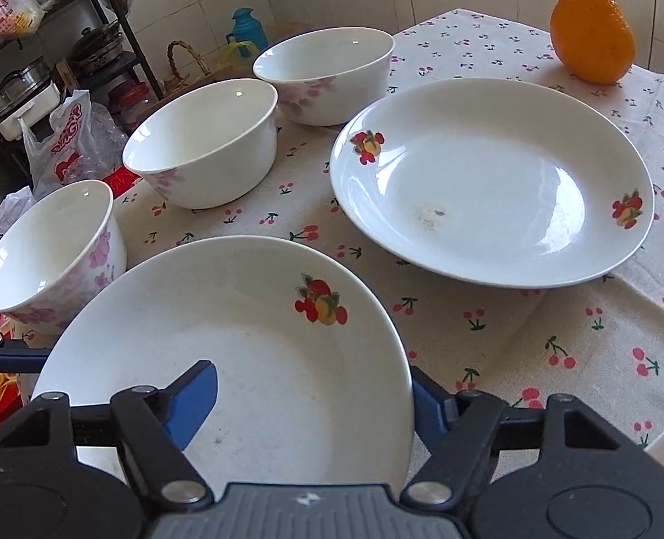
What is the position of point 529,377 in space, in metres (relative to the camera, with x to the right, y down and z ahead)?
(0.085, 0.046, 0.160)

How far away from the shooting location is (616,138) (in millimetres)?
197

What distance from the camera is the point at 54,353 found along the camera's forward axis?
153mm

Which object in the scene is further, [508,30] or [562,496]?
[508,30]

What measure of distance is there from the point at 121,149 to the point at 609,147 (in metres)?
1.175

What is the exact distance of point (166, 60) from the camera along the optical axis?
1.490 m

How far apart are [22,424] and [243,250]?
0.117m

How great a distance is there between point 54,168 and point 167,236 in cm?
107.9

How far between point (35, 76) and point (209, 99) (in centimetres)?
116.7

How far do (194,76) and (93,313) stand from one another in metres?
1.535

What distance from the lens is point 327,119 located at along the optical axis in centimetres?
28.8

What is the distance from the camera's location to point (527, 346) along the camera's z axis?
0.169 metres

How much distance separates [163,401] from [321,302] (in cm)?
7.5

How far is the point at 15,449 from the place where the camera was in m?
0.053

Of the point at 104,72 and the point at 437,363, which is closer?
the point at 437,363

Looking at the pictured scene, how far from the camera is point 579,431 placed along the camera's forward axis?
0.074 metres

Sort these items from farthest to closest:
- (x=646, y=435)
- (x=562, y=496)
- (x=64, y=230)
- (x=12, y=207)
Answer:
(x=12, y=207) > (x=64, y=230) > (x=646, y=435) > (x=562, y=496)

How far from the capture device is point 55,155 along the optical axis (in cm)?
100.4

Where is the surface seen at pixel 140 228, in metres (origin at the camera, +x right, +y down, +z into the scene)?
(-0.139, -0.030, 0.280)

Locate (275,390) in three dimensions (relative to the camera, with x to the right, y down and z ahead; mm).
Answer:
(-22, 47, 155)

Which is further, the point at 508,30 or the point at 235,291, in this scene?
the point at 508,30

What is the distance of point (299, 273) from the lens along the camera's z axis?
0.163m

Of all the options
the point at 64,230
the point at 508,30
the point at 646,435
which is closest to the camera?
the point at 646,435
